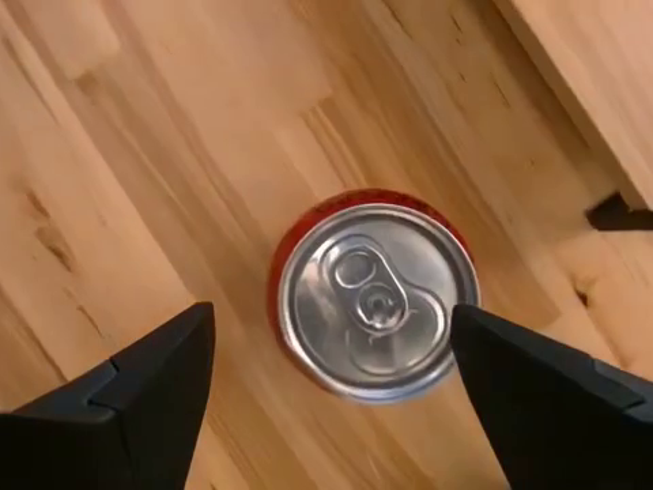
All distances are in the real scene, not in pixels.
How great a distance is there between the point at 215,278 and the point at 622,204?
218 mm

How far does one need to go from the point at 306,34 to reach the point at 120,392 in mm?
227

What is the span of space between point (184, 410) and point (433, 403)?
0.196 m

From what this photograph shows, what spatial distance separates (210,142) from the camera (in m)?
0.243

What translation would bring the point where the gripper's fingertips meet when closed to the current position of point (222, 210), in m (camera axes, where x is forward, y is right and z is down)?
(0.134, -0.062, -0.038)

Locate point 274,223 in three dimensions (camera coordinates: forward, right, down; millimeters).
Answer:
(244, -29, -12)

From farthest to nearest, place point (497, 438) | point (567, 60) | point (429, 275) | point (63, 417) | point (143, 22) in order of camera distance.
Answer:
1. point (143, 22)
2. point (567, 60)
3. point (429, 275)
4. point (497, 438)
5. point (63, 417)

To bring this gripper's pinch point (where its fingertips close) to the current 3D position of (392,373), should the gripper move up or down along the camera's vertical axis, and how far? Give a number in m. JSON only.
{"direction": "down", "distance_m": 0.022}

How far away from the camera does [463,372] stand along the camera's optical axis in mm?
101

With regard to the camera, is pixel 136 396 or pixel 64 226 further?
pixel 64 226

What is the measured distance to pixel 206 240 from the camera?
0.244m

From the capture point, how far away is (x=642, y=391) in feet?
0.219

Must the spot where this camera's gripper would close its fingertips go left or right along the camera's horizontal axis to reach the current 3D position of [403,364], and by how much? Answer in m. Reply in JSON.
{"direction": "right", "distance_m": 0.020}

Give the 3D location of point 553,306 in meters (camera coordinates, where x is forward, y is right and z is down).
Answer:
(0.247, 0.123, 0.034)

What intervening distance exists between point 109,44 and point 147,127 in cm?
5.2

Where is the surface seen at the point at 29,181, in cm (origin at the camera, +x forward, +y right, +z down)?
(24.2, -17.1, -3.6)

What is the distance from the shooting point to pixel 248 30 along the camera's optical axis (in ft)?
0.790

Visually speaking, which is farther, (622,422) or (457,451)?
(457,451)

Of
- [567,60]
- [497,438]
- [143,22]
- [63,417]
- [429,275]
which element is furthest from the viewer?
[143,22]

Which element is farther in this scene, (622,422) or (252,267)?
(252,267)

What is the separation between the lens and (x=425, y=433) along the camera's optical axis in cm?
24.8

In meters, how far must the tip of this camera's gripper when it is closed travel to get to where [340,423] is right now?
0.160

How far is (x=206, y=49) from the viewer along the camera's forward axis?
241mm

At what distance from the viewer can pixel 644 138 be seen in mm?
200

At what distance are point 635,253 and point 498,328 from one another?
0.205m

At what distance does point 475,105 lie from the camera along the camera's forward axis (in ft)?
0.799

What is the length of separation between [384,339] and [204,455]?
16.6 cm
